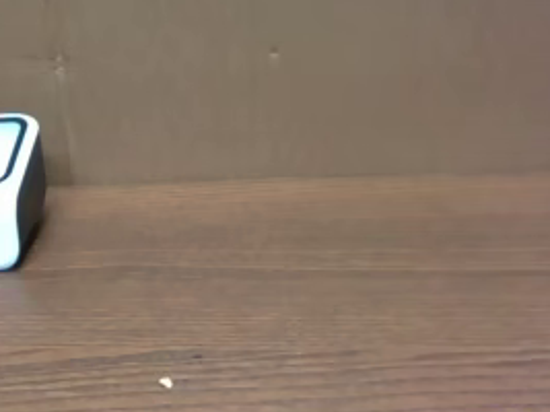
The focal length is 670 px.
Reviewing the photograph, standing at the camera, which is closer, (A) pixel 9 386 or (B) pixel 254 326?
(A) pixel 9 386

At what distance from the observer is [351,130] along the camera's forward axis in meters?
0.62

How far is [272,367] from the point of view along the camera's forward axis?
396 mm

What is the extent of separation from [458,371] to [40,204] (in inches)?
13.54

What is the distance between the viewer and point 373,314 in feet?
1.46

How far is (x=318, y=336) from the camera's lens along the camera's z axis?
16.69 inches

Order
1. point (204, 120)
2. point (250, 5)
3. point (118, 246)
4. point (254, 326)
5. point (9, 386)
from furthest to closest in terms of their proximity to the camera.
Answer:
point (204, 120)
point (250, 5)
point (118, 246)
point (254, 326)
point (9, 386)

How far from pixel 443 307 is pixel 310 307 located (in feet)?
0.27

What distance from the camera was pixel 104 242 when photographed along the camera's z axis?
1.744 feet

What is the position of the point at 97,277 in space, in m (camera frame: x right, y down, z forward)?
(-0.131, 0.053, 0.482)

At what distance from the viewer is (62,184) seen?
63.4cm

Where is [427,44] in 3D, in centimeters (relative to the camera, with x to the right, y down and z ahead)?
(12.2, -13.5, 59.6)

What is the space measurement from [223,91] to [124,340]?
0.894 ft

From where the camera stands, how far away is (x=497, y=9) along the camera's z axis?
1.927 feet

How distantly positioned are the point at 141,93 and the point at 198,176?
0.314 feet

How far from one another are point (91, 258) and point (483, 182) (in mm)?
345

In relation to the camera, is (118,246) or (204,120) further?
(204,120)

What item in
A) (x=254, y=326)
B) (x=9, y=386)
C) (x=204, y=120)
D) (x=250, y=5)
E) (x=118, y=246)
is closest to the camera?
(x=9, y=386)

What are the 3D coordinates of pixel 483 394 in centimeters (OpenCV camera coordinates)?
(10.7, 10.0, 38.2)

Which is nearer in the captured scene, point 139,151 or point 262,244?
point 262,244

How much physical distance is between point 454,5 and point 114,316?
0.37 meters

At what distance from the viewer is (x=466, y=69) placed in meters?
0.61

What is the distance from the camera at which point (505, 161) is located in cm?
64.2
